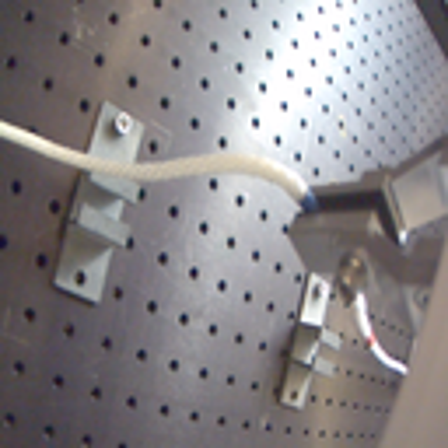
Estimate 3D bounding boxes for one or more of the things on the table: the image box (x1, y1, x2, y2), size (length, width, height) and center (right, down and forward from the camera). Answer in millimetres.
- gray metal bracket: [280, 273, 340, 410]; [86, 34, 30]; [77, 77, 295] mm

